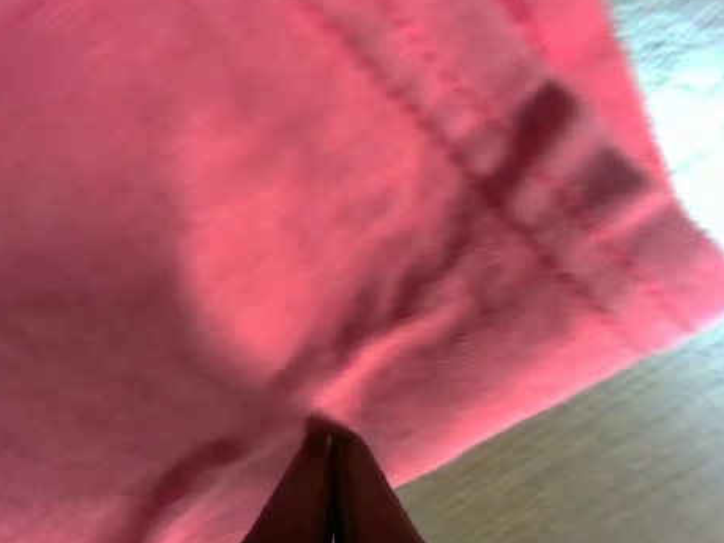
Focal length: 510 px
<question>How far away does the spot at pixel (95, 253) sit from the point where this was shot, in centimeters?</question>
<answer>7</answer>
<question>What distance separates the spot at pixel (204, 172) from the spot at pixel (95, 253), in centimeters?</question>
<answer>2</answer>
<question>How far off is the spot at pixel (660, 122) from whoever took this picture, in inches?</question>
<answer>3</answer>
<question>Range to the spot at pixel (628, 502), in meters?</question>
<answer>0.12</answer>
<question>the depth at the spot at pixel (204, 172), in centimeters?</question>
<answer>7</answer>
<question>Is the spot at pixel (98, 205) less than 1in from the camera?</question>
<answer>nope</answer>
